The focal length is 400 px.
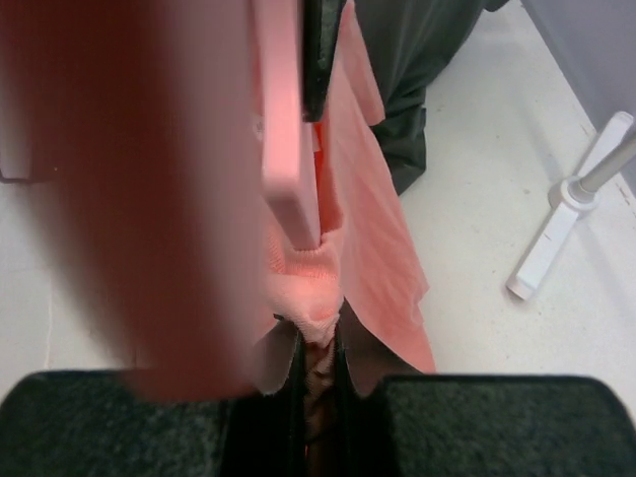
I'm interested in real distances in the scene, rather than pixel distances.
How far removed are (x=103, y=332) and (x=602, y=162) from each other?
2.048 feet

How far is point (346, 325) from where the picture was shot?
110 millimetres

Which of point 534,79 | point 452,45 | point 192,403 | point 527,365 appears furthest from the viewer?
point 534,79

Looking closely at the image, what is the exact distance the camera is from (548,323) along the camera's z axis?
18.99 inches

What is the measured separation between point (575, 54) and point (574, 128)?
15.0 cm

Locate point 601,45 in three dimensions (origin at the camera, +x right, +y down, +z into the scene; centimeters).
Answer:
(45.1, -30.8, 62.6)

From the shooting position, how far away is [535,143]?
60.1cm

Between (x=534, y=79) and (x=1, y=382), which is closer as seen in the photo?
(x=1, y=382)

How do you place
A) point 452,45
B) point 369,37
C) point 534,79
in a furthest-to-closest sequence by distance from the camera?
point 534,79
point 452,45
point 369,37

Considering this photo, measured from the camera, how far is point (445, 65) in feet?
2.02

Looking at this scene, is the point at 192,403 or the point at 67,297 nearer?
the point at 192,403

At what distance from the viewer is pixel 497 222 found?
1.767 feet

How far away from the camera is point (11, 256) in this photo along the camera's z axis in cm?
47.8

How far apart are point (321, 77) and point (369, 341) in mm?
61

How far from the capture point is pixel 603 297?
50.0cm

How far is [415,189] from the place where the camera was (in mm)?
555

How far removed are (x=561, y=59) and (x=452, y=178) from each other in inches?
13.44

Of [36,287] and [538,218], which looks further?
[538,218]

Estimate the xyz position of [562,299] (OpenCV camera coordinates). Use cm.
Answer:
(31.1, 7.8, 49.6)

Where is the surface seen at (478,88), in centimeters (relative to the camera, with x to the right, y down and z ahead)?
(26.0, -24.3, 64.3)

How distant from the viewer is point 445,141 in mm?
592

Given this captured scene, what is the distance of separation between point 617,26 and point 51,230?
850 mm

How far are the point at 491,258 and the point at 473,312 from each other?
0.08 meters
